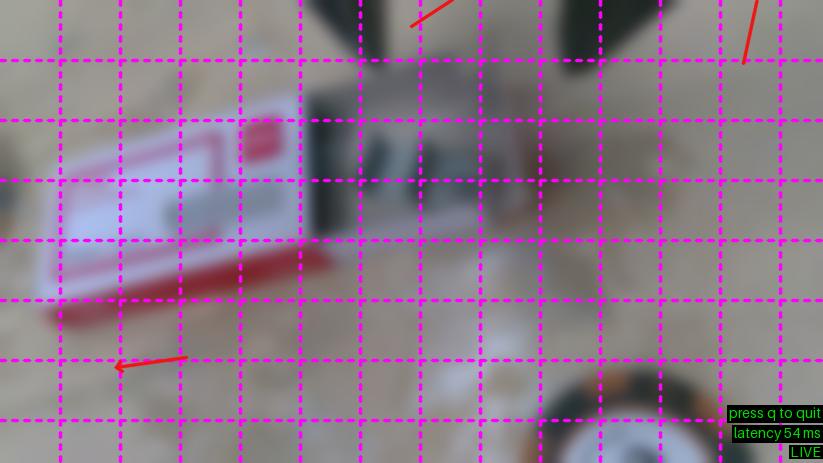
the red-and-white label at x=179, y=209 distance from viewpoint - 16.4 centimeters
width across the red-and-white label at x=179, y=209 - 3.9 centimeters
